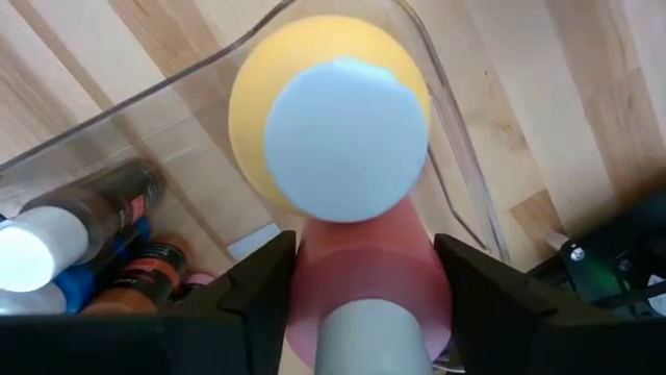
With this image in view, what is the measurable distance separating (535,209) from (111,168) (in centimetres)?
29.1

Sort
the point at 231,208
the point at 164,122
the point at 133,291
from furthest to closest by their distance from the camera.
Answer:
the point at 231,208 > the point at 164,122 > the point at 133,291

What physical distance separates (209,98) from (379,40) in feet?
0.527

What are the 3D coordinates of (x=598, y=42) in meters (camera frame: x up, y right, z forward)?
(0.096, 0.173, 0.218)

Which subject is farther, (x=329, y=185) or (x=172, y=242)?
(x=172, y=242)

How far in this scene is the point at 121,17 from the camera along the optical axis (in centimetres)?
19.1

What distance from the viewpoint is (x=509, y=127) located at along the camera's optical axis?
0.754ft

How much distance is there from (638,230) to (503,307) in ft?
0.792

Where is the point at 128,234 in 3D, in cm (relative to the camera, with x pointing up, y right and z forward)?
(-2.8, -12.5, 20.5)

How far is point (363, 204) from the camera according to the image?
0.068m

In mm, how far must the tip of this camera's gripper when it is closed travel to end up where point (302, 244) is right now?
23

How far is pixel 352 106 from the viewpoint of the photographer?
61mm

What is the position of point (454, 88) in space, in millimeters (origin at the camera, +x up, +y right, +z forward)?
(66, 79, 219)

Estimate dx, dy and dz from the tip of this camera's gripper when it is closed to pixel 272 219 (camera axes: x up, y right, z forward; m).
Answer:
(-0.002, -0.053, 0.126)

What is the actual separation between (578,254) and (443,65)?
6.35 inches

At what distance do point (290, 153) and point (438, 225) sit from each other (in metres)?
0.206

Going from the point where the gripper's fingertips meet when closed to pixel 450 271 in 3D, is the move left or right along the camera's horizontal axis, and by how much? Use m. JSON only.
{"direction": "right", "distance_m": 0.021}

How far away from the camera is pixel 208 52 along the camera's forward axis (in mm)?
200

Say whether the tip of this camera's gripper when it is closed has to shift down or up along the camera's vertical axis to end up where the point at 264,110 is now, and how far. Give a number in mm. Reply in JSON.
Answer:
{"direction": "up", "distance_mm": 36}

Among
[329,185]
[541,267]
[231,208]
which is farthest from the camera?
[541,267]

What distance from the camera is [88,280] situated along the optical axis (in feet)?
0.553

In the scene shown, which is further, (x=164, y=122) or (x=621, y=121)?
(x=621, y=121)

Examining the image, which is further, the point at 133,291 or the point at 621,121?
the point at 621,121

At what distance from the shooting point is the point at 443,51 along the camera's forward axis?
0.211m

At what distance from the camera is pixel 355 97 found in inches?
2.39

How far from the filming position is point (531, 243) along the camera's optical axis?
259mm

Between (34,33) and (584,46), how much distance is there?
13.16 inches
